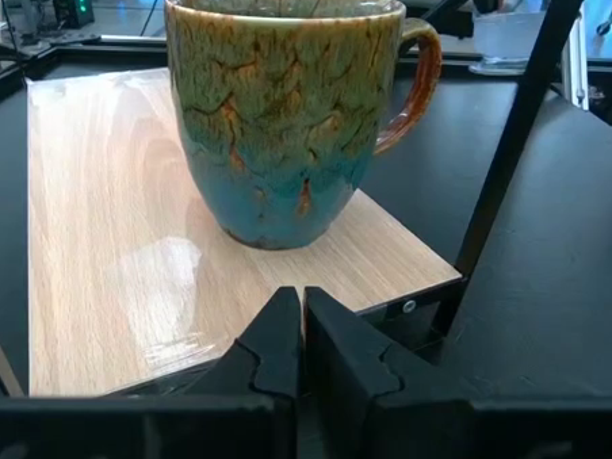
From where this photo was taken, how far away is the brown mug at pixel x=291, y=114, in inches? 6.7 inches
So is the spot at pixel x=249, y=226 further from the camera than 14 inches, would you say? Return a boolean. False
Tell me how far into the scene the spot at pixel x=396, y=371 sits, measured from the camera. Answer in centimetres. 6.5 centimetres
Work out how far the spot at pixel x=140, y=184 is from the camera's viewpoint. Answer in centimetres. 27.9 centimetres
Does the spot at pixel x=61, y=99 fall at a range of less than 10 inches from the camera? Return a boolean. False
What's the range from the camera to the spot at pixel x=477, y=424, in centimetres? 3.7 centimetres
